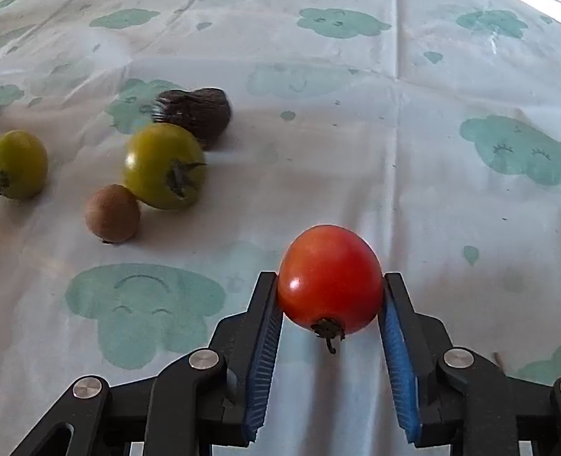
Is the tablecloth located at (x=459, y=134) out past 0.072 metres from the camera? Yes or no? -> yes
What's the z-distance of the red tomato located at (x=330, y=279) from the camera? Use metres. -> Close to 0.103 metres.
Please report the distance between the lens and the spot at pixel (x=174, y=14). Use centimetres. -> Its depth is about 27.3 centimetres.
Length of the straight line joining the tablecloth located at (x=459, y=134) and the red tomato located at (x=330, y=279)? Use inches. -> It's about 4.8 inches.
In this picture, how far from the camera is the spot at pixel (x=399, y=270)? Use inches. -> 5.7 inches or so.
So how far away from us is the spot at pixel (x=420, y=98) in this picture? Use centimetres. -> 19.4 centimetres.
